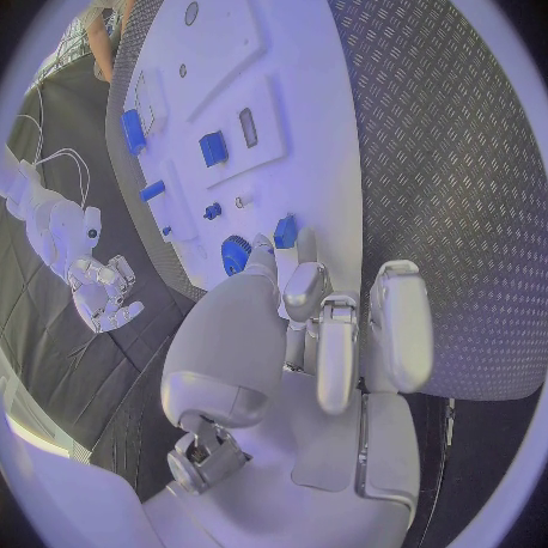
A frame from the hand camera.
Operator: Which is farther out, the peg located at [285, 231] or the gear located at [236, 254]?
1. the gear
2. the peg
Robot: 1. the gear
